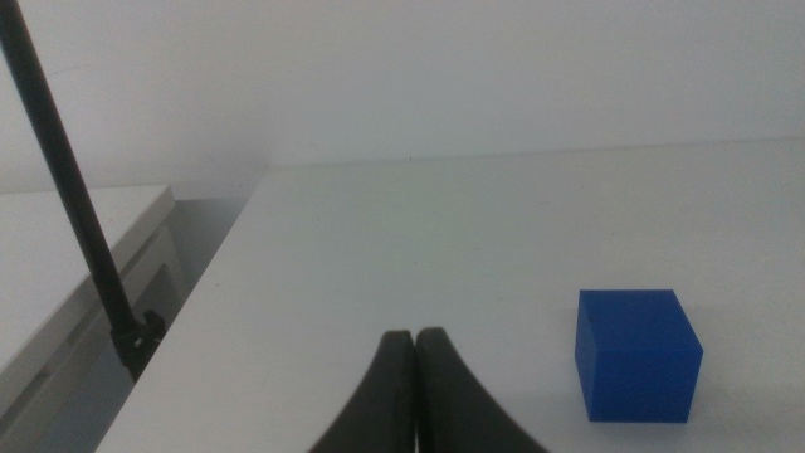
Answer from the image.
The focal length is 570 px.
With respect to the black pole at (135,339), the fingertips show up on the right side of the frame.
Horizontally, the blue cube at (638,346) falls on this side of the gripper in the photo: right
